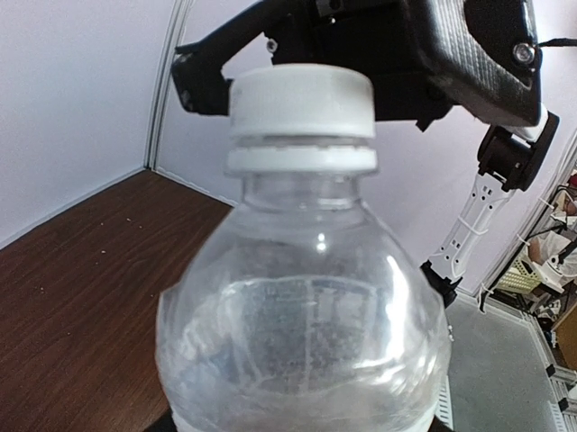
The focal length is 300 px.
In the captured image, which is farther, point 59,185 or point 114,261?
point 59,185

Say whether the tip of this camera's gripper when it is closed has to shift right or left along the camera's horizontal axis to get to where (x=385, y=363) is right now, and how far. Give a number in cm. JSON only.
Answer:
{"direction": "right", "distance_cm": 1.6}

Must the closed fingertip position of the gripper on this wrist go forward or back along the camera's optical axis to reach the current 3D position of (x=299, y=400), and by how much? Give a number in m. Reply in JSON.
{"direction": "back", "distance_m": 0.045}

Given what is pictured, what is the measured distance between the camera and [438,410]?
1.325 ft

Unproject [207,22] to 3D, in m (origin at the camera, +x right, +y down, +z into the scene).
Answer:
(-0.222, -0.507, 0.623)

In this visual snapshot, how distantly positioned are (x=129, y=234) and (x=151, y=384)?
0.32m

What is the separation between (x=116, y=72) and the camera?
53.4 cm

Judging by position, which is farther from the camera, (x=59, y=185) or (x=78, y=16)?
(x=59, y=185)

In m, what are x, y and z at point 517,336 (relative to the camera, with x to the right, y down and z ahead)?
(0.607, 0.306, 0.645)

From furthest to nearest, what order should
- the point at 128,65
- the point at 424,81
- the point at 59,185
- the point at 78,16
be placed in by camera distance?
1. the point at 128,65
2. the point at 59,185
3. the point at 78,16
4. the point at 424,81

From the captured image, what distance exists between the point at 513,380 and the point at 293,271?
73.9 centimetres

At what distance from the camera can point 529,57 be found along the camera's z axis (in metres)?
0.06

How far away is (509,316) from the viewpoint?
0.72 metres

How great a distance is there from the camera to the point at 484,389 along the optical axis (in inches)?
18.26

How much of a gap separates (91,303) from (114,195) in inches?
12.75

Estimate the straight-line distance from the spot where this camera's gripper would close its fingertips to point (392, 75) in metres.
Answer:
0.12

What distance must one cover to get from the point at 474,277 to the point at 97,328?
0.85 meters

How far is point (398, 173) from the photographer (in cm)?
68.9

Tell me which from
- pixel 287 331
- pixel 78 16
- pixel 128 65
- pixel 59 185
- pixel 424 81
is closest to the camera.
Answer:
pixel 287 331

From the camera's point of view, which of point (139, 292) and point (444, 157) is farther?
point (444, 157)

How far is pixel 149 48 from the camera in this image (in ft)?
1.95

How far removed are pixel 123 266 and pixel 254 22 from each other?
490mm

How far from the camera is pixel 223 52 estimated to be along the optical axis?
0.07m

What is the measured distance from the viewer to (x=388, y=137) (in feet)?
2.16

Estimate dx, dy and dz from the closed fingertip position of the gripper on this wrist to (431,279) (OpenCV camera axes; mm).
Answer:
(237, 43, 401)

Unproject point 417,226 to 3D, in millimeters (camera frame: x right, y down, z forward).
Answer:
(311, 3, 736)

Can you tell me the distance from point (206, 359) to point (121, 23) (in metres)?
0.71
